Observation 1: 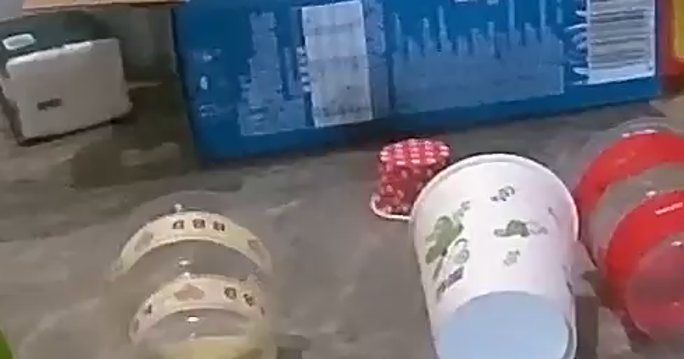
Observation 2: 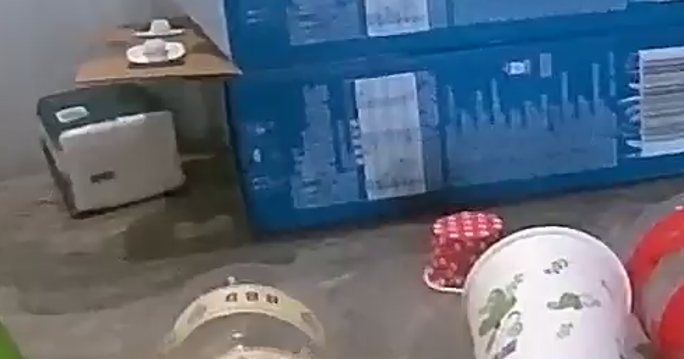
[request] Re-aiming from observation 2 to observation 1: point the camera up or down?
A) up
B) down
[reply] B
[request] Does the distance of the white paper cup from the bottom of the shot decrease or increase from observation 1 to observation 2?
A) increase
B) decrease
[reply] B
